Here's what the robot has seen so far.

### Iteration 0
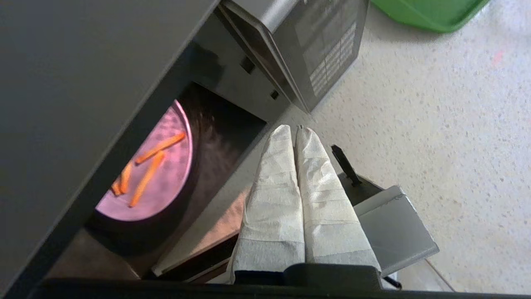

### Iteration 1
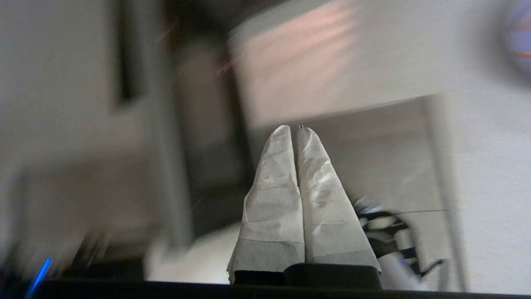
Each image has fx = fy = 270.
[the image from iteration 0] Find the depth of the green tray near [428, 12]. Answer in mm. I'd estimate 354 millimeters.
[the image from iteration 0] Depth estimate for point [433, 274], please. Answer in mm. Point [433, 274] sits about 354 millimeters away.
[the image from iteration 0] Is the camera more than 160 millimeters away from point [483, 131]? yes
